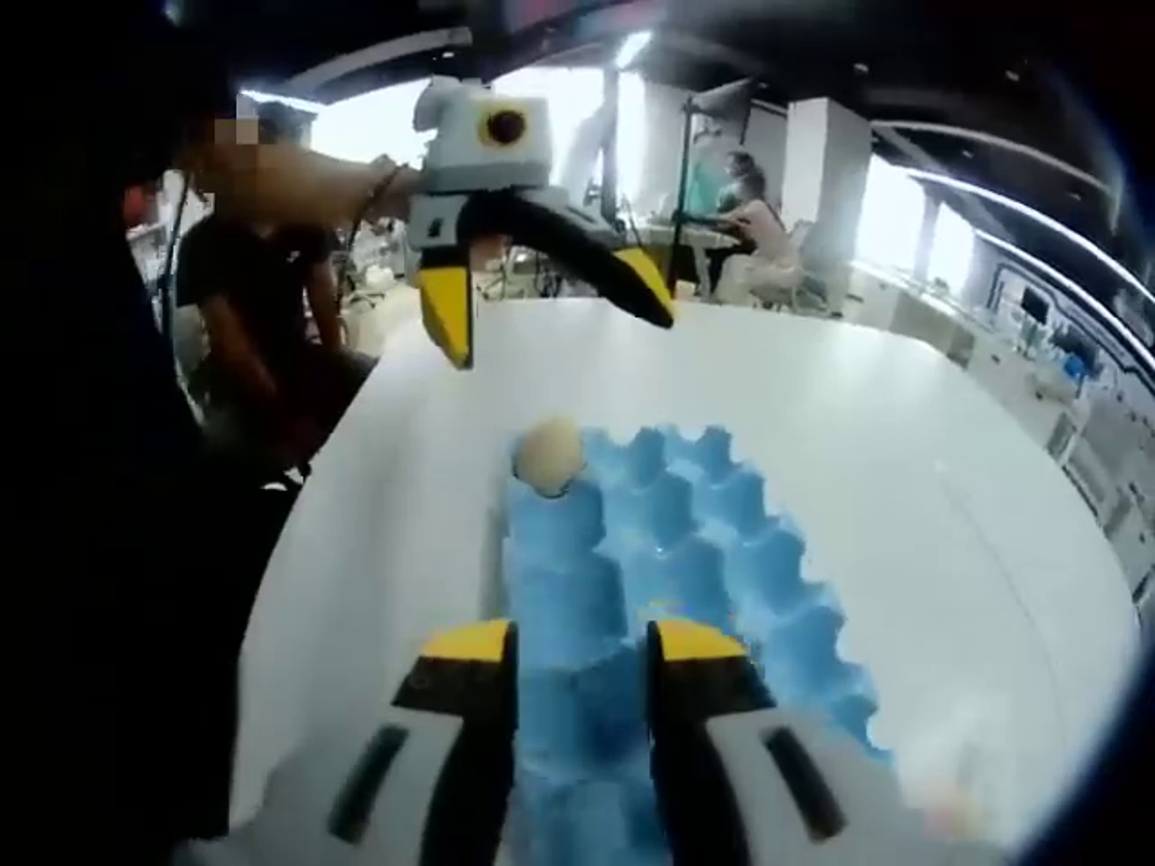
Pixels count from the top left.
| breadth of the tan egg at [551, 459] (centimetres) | 3 |
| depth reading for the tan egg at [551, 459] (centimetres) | 19 |
